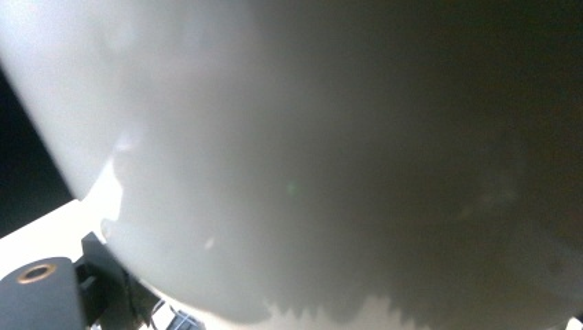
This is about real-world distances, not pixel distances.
A straight line from the point at 36,242 to the point at 36,252 would be 0.020m long.
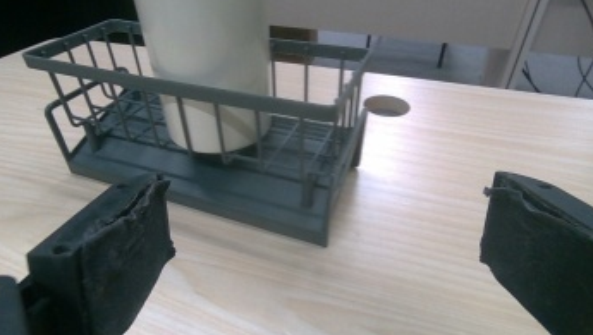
A straight line from the point at 198,220 to the point at 191,261 would be 0.037m long.
